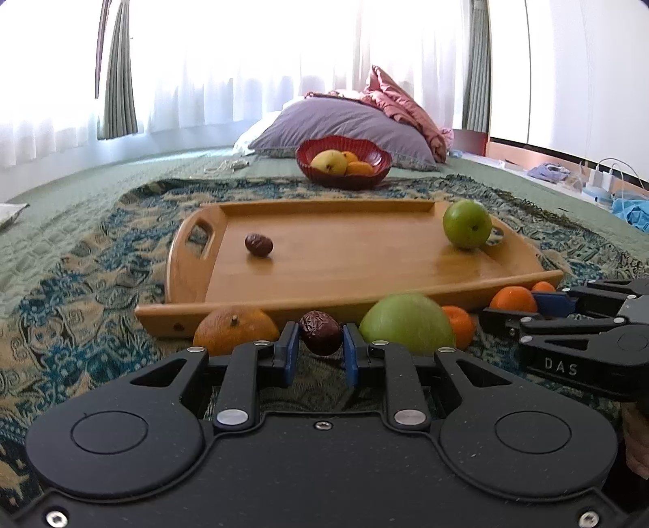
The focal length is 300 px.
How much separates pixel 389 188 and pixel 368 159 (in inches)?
5.07

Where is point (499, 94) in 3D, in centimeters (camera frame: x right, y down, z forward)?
(106.0, -96.1, 139.5)

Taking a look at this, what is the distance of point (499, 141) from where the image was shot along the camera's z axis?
1.50 metres

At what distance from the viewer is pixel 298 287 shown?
0.816 ft

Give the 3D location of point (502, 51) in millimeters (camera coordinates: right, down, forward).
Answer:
(1061, -1203, 1246)

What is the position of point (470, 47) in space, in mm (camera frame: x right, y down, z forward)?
(967, -1361, 1461)

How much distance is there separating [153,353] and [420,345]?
16.5 cm

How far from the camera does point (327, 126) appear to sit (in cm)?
100.8

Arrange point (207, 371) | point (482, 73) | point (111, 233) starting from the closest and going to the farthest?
1. point (207, 371)
2. point (111, 233)
3. point (482, 73)

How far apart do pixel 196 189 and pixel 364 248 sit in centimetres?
39.5

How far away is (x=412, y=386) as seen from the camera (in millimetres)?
73

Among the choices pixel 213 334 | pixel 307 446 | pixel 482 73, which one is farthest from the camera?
pixel 482 73

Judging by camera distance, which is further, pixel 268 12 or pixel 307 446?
pixel 268 12

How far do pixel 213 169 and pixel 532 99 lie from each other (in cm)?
154.5

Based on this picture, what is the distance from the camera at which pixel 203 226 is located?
0.33 meters

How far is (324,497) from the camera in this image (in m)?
0.04

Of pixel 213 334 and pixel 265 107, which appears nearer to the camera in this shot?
pixel 213 334

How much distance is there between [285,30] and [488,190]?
4.776 feet

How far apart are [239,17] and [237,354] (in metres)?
1.86

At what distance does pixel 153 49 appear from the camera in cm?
124.0

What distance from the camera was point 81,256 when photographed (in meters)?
0.29

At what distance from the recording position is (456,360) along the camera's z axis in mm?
86

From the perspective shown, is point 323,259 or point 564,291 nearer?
point 564,291
